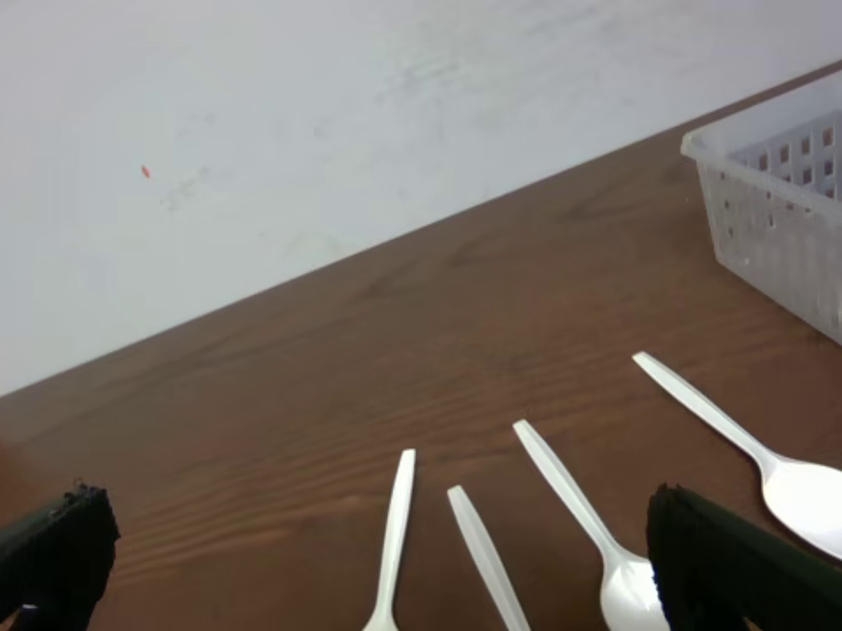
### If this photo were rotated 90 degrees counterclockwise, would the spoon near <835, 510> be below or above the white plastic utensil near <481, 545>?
above

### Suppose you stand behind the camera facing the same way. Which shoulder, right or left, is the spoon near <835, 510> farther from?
left

